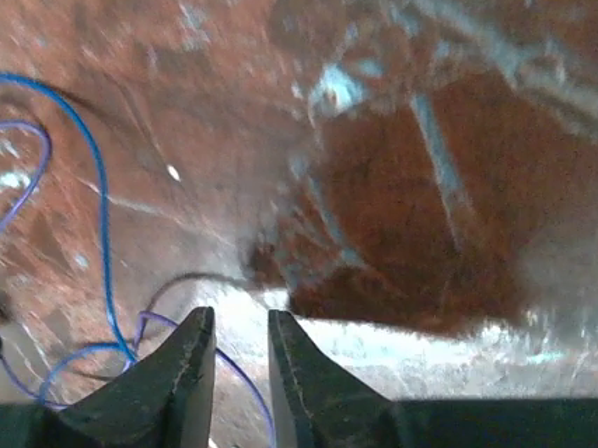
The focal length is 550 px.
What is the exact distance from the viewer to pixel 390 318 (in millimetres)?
144

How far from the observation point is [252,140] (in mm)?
138

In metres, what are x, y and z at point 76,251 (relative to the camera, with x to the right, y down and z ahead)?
(-0.074, 0.009, 0.176)

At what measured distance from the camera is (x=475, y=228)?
5.03 inches

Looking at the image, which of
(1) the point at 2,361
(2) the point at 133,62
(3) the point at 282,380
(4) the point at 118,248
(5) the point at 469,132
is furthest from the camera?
(1) the point at 2,361

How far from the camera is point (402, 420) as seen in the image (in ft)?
0.110

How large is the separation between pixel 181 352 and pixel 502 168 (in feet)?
0.252

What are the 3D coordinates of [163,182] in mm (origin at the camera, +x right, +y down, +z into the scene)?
(-38, -12, 153)

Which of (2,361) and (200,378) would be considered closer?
(200,378)

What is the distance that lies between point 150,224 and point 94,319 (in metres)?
0.050

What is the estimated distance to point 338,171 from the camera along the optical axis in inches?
5.27

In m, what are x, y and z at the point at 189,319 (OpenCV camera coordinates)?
(-0.026, 0.023, 0.130)

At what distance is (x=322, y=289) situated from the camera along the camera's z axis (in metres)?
0.148

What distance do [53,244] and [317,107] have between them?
10.6cm

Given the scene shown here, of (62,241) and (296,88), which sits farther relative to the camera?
(62,241)

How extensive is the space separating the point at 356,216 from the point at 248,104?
3.8 cm

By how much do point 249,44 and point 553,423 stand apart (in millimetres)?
112

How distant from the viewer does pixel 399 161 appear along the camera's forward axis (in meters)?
0.128

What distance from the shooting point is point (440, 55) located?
117 mm

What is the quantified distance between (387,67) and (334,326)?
0.069m

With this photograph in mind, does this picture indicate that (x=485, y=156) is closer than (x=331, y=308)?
Yes

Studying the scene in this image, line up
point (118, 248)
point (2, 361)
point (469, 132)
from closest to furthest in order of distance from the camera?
point (469, 132), point (118, 248), point (2, 361)

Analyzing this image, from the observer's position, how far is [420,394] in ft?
0.493
